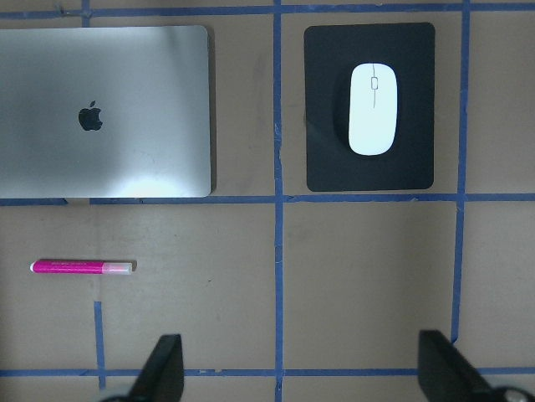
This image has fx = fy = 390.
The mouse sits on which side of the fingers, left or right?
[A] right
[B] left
A
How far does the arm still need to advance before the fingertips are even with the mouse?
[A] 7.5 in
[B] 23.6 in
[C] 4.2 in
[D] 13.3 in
D
